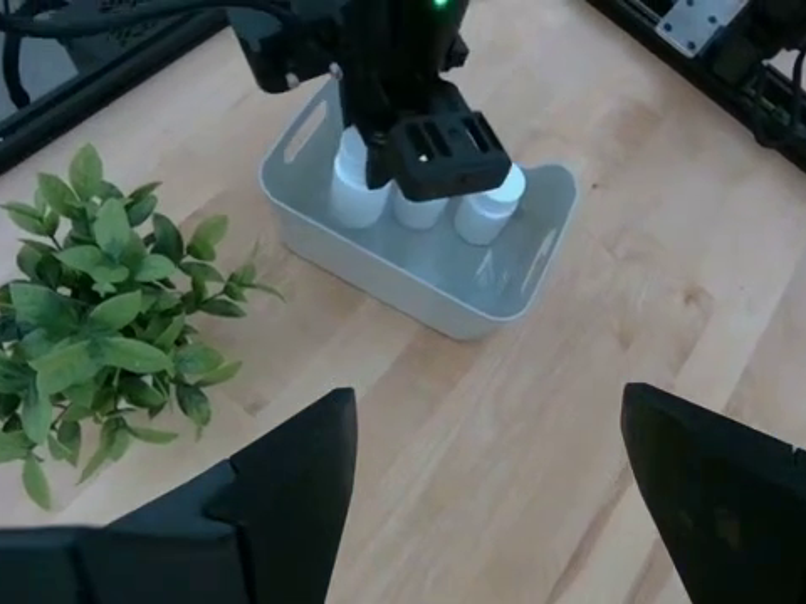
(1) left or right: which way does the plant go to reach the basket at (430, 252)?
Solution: right
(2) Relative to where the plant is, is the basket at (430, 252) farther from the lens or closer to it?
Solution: farther
